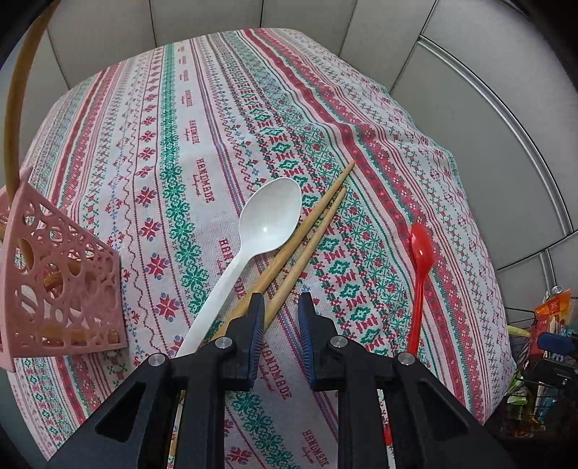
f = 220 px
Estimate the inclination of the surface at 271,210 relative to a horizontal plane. 14°.
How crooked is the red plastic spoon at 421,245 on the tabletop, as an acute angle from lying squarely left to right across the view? 81°.
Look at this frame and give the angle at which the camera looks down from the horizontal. 67°.
